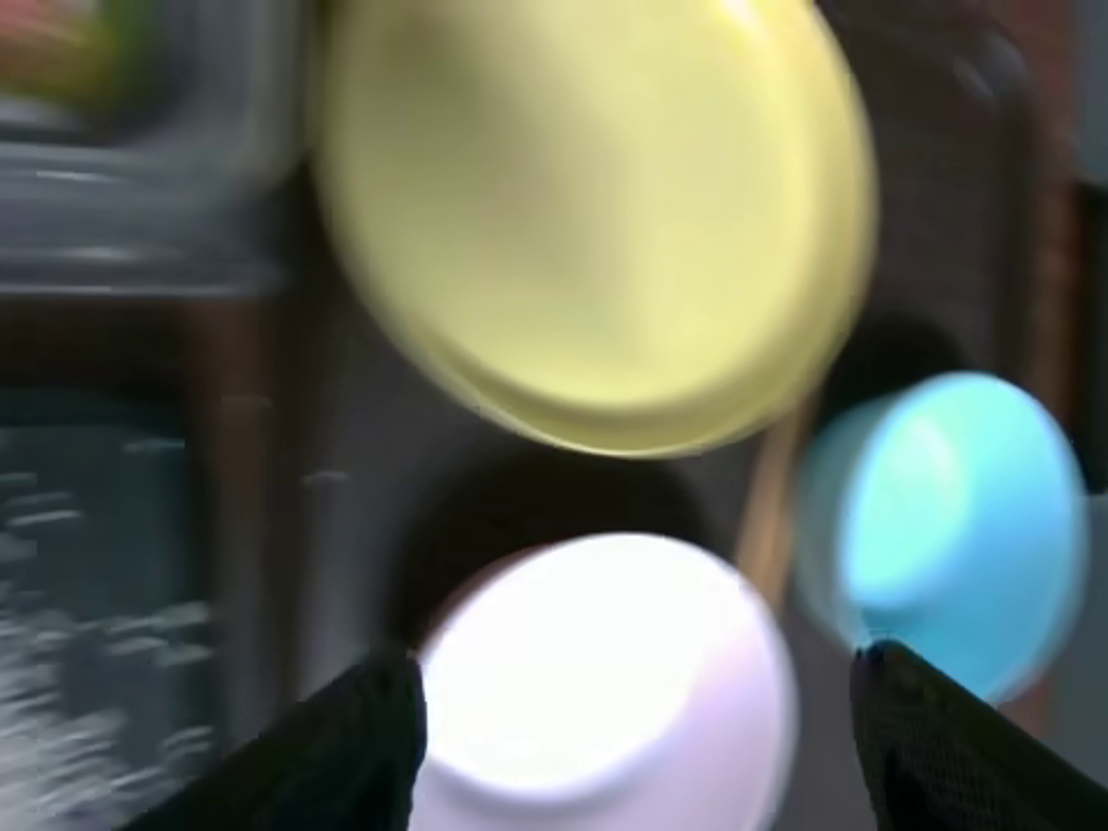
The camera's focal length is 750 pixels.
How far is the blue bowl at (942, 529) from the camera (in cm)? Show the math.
Real size: about 11.8 cm
Opposite edges: (804, 466), (1084, 575)
Apparent size = sqrt((1084 - 804)^2 + (575 - 466)^2) = 300 px
Distance = focal length * real size / apparent size = 750 * 11.8 / 300 = 29.5 cm
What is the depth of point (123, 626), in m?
0.196
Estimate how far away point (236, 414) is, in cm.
20.7
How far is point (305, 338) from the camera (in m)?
0.214
